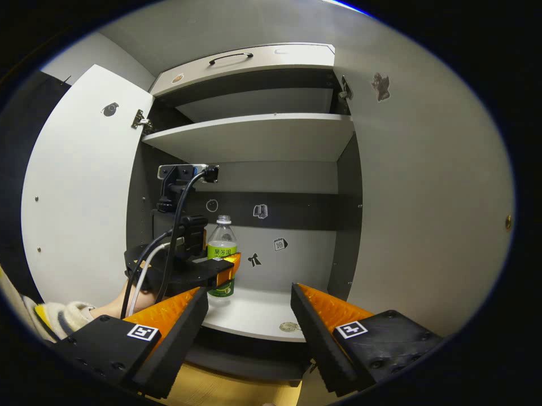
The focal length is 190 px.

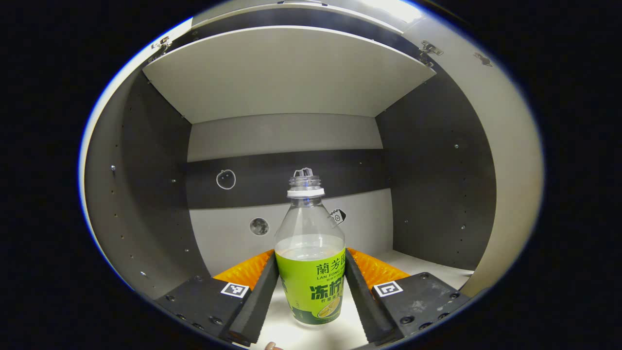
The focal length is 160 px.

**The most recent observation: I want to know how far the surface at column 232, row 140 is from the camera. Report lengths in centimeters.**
30.1 centimeters

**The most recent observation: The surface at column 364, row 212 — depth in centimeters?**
35.2 centimeters

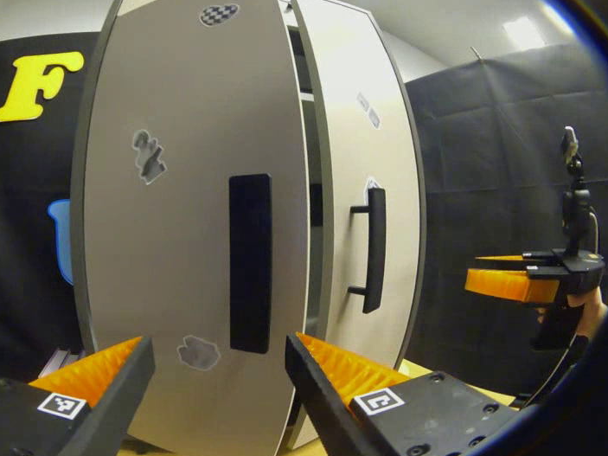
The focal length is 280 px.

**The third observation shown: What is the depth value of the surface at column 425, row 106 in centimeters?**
115.5 centimeters

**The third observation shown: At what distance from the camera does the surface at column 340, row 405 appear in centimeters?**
8.0 centimeters

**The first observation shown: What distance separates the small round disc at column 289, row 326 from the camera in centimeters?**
28.9 centimeters

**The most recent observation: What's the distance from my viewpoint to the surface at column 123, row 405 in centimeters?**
7.1 centimeters

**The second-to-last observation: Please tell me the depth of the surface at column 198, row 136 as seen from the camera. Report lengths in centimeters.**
28.3 centimeters

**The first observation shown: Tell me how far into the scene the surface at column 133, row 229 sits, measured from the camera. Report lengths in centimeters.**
33.5 centimeters

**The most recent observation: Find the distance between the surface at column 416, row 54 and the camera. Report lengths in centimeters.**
204.1 centimeters

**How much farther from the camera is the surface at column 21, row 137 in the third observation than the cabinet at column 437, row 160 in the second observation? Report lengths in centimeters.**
22.3 centimeters

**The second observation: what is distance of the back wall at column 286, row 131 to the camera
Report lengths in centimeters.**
32.9 centimeters

